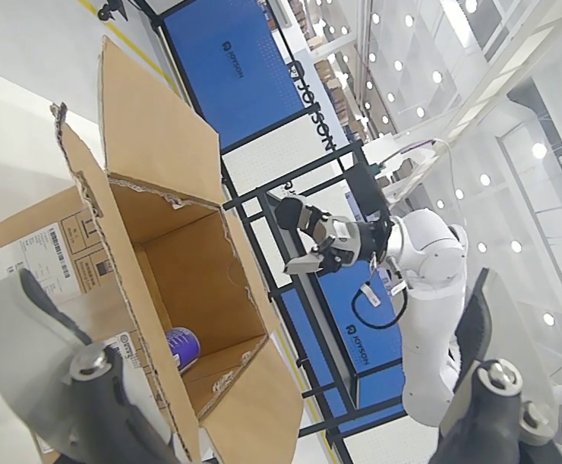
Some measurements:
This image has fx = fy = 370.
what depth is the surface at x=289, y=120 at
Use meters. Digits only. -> 3.40
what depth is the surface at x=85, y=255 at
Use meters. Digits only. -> 0.32
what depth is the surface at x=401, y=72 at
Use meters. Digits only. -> 5.67
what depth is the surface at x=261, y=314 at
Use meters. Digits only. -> 0.60
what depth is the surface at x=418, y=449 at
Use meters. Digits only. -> 3.02
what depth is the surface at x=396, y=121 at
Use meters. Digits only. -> 5.79
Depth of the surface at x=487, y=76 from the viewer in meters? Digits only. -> 4.39
